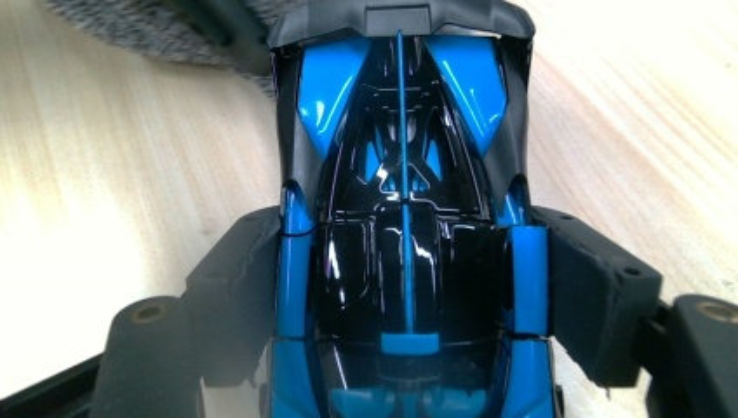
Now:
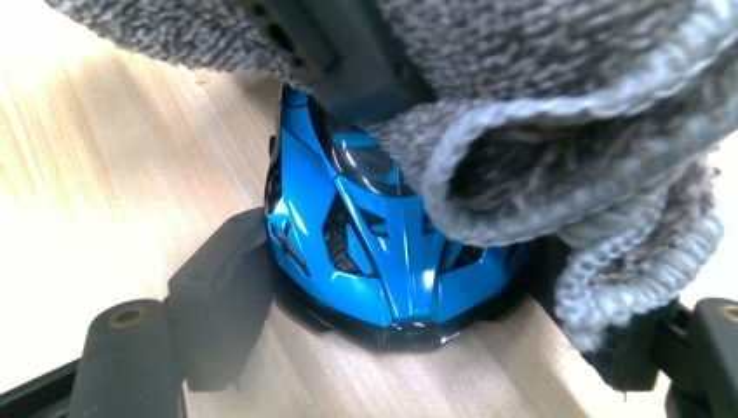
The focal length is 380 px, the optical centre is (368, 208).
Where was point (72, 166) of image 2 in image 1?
[66, 335]
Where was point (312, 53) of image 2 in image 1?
moved
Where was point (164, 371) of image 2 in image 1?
on the gripper
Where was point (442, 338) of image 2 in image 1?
out of view
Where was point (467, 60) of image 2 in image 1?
moved
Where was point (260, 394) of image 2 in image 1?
out of view
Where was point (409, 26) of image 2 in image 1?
moved
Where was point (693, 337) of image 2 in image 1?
on the gripper
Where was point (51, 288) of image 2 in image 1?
out of view
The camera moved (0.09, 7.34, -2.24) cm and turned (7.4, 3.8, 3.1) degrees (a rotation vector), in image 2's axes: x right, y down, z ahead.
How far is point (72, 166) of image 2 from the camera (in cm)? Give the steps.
Same point in image 1: (66, 335)
Lens distortion: small
With the camera's turn undone = (66, 335) rotated by (-7.4, -3.8, -3.1) degrees = (12, 421)
Disparity in y = 421 - 166 = 255 px
Pixels from centre = 421 - 208 = 213 px
Depth = (focal length · move down - pixels from centre · move ahead) / disparity = (380 · 7.34 - 213 · (-2.24)) / 255 = (2789.2 - (-477.12)) / 255 = 3266.32 / 255 = 12.8 cm
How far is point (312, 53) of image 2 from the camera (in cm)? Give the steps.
Same point in image 1: it moved, so can't triangulate
Estimated depth ≈ 6.5 cm
